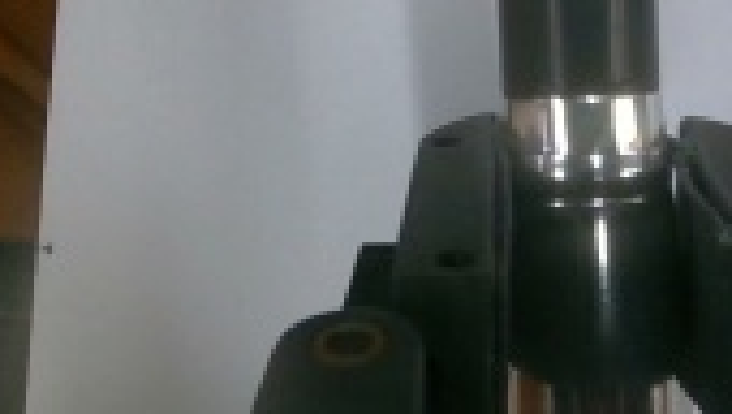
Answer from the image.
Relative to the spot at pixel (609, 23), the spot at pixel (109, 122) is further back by 5 in.
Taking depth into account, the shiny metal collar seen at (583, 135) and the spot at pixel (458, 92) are 4 in apart.
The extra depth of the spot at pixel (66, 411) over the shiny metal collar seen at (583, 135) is 4 in.
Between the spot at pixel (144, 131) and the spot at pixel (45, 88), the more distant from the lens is the spot at pixel (45, 88).
